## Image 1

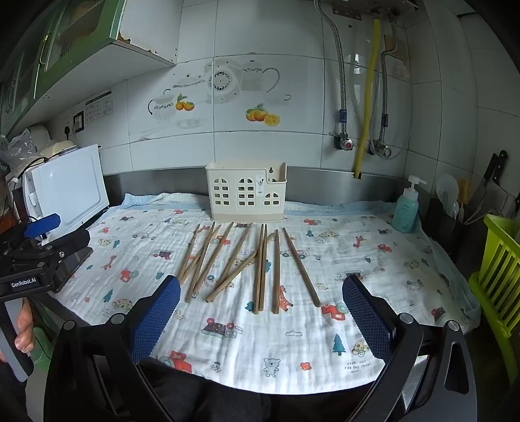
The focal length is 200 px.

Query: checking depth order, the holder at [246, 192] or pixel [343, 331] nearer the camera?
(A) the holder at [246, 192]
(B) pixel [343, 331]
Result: B
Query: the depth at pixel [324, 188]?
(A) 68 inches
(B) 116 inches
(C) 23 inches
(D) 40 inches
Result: C
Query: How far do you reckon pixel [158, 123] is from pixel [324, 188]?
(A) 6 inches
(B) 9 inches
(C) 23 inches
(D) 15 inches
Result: C
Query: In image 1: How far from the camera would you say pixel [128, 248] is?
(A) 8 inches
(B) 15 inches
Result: B
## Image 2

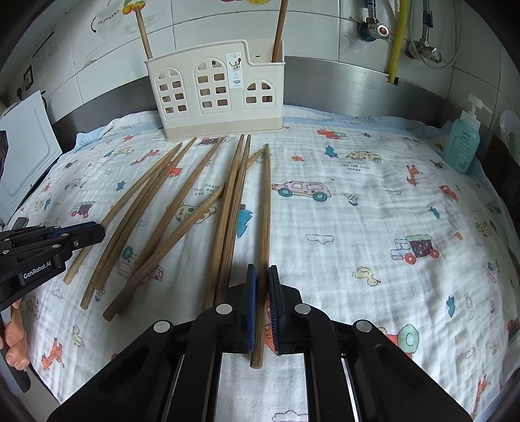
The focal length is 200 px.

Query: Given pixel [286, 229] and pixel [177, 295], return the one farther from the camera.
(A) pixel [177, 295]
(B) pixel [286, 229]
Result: B
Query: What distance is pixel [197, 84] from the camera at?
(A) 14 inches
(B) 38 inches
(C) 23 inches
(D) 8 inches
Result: D
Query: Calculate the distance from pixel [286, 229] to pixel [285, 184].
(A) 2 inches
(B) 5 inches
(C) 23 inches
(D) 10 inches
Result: A
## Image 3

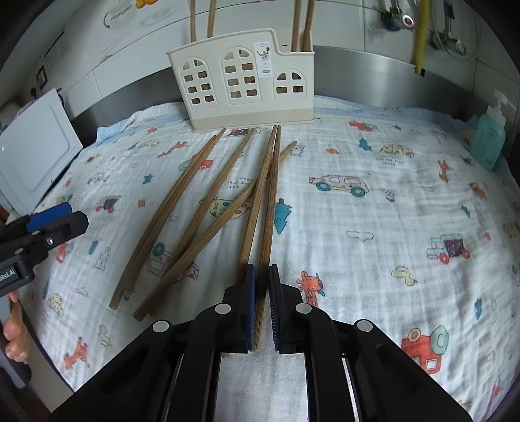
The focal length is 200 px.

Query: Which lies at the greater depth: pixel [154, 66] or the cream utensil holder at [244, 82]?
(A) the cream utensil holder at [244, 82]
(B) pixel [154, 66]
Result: B
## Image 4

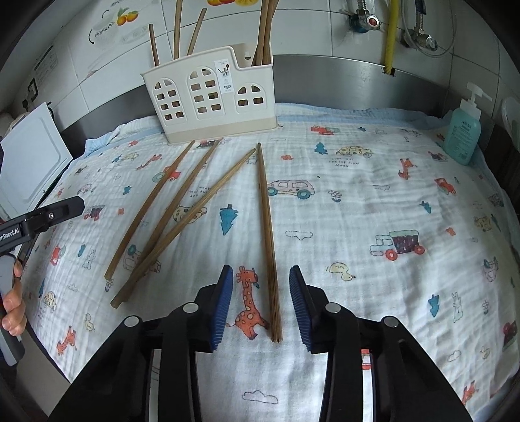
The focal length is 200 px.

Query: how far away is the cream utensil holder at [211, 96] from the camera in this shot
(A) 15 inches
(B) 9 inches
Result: B
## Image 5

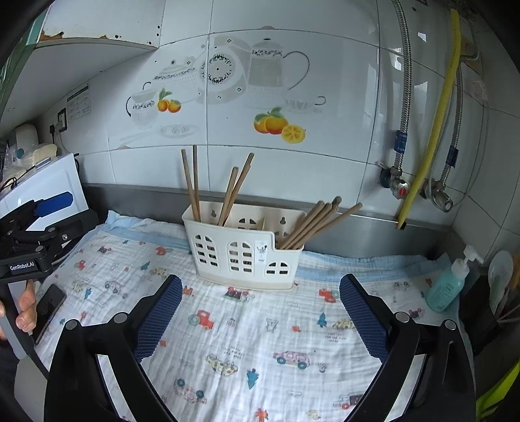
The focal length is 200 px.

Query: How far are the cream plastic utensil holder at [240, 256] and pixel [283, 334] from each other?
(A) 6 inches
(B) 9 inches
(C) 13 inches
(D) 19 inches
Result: A
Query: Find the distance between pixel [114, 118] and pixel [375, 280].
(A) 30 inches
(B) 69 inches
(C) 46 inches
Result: A
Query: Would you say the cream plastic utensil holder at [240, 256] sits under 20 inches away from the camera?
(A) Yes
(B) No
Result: A
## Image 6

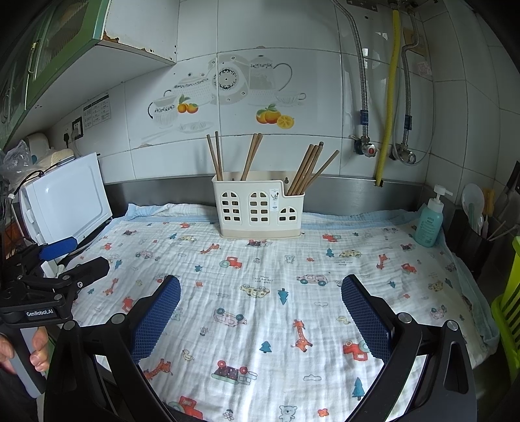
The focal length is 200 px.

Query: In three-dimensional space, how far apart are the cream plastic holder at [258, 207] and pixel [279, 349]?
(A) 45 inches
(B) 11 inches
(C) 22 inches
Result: B
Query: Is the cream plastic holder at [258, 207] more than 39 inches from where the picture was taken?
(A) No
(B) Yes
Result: A
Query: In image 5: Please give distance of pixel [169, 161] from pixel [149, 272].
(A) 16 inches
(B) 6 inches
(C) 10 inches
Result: C
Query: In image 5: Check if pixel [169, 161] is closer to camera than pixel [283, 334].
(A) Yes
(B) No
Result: B
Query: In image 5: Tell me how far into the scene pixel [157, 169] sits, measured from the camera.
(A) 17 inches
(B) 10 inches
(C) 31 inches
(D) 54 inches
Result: A
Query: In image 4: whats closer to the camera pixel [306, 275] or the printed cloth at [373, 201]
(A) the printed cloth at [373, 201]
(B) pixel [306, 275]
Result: B
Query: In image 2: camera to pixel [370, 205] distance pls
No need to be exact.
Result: 7 inches
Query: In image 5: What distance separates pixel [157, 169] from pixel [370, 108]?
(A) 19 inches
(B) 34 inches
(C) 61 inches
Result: A
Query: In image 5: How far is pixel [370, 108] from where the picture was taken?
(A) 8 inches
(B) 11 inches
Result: B
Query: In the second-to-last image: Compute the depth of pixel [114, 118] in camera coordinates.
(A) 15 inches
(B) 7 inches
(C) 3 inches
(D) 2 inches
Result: A
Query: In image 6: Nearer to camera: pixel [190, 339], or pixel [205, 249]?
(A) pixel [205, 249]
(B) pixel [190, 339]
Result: B
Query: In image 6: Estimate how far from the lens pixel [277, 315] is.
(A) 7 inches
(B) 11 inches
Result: B
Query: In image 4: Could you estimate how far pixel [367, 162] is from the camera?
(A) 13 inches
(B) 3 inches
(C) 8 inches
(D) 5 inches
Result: C
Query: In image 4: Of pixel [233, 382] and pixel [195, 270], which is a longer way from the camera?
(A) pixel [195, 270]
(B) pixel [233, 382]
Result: A
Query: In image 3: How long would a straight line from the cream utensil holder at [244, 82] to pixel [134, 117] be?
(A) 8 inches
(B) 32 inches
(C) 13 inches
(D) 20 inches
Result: C
